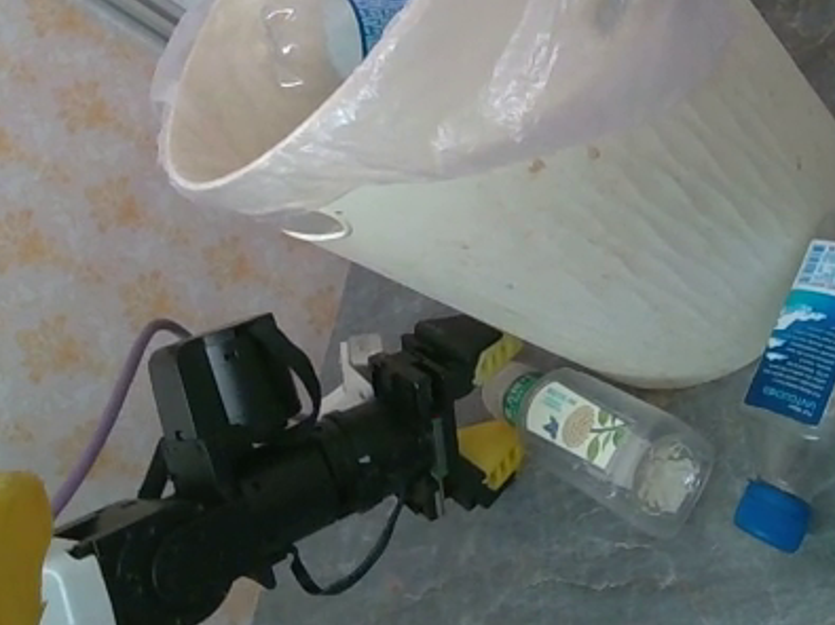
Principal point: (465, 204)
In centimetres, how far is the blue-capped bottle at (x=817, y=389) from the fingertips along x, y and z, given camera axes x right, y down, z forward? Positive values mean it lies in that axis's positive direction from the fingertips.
(15.7, 4.8, 27.5)
